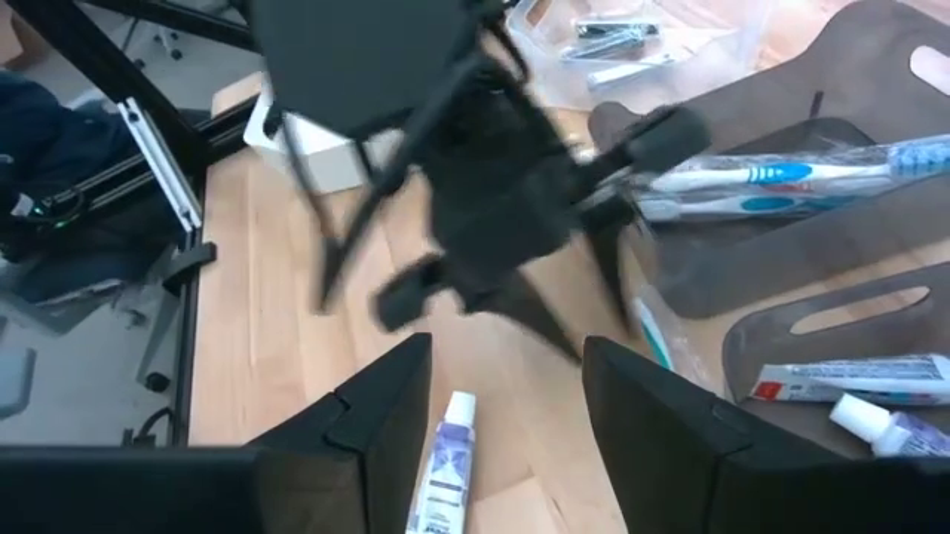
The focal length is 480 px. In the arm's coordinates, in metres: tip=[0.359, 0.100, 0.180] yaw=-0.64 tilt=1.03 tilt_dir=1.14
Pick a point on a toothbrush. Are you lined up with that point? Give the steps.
Toothbrush: at (918, 157)
Where the gripper would land if lowered straight down: (610, 509)
Error right in the image ≈ 0.185 m
Error up in the image ≈ 0.143 m
Image right, in the arm's axes = (cos(yaw), sin(yaw)) = (cos(-0.64), sin(-0.64)) = (0.802, -0.597)
Image up, in the arm's axes = (-sin(yaw), cos(yaw)) = (0.597, 0.802)
Move = error right × image right + error up × image up = 0.185 × (0.802, -0.597) + 0.143 × (0.597, 0.802) = (0.234, 0.004) m
Target = tip + move = (0.359, 0.100) + (0.234, 0.004) = (0.593, 0.104) m
Distance to move = √(0.234² + 0.004²) = 0.234 m
Lined up (within 0.02 m)? 0.234 ≥ 0.02, so no
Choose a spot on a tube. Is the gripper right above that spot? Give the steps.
Tube: at (440, 502)
Where the gripper would land if lowered straight down: (610, 509)
Error right in the image ≈ -0.093 m
Error up in the image ≈ 0.007 m
Image right, in the arm's axes = (cos(yaw), sin(yaw)) = (cos(-0.64), sin(-0.64)) = (0.802, -0.597)
Image up, in the arm's axes = (-sin(yaw), cos(yaw)) = (0.597, 0.802)
Move = error right × image right + error up × image up = -0.093 × (0.802, -0.597) + 0.007 × (0.597, 0.802) = (-0.070, 0.061) m
Target = tip + move = (0.359, 0.100) + (-0.070, 0.061) = (0.289, 0.161) m
Distance to move = √((-0.070)² + 0.061²) = 0.093 m
Lined up (within 0.02 m)? 0.093 ≥ 0.02, so no
